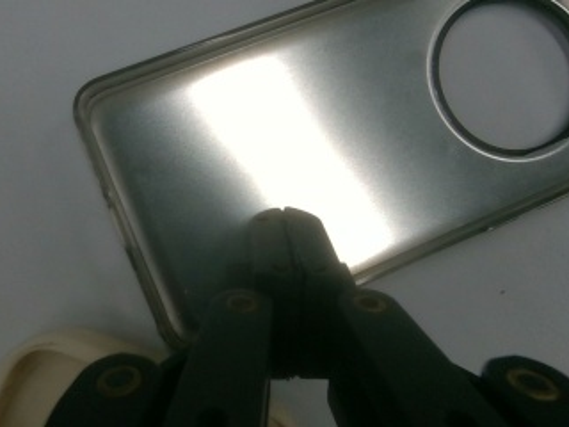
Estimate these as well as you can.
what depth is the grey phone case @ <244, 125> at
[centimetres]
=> approximately 11.8 cm
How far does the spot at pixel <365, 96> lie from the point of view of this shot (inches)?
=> approximately 4.9 in
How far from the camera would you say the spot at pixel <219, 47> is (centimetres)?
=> approximately 11.8 cm
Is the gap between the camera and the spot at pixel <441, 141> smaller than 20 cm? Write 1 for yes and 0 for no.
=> 1
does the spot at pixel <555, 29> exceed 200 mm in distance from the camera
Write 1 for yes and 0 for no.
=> 0
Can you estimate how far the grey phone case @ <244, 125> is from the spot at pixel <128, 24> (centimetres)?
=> approximately 4.7 cm
